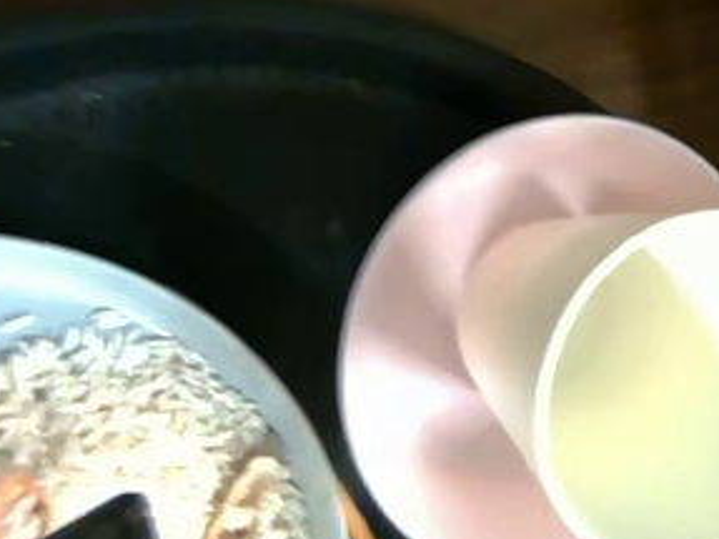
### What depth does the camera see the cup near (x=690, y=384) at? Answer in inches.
7.6

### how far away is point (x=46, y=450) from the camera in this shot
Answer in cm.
21.2

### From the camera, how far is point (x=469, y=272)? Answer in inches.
7.9

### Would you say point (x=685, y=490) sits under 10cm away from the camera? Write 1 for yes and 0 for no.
0

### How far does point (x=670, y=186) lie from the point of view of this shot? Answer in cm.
20.1

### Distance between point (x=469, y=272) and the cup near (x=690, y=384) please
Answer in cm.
6.2

